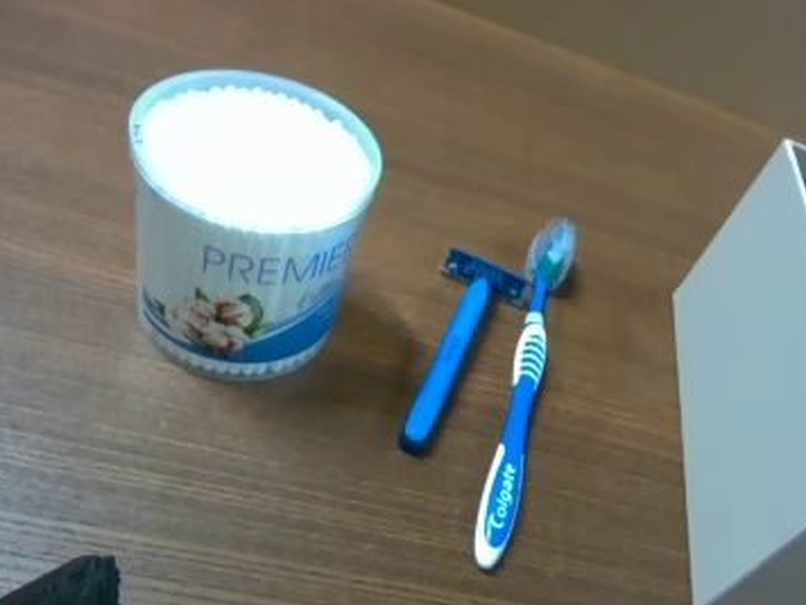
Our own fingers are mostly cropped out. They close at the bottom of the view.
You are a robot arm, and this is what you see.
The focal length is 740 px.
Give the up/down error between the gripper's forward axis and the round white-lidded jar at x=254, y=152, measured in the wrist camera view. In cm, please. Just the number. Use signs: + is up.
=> 2.0
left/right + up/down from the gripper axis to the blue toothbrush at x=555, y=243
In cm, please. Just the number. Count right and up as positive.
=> (3.8, -4.7)
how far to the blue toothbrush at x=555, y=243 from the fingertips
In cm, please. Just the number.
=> 28.1
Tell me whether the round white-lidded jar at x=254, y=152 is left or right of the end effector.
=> left
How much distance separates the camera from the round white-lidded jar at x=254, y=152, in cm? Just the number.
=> 24.0
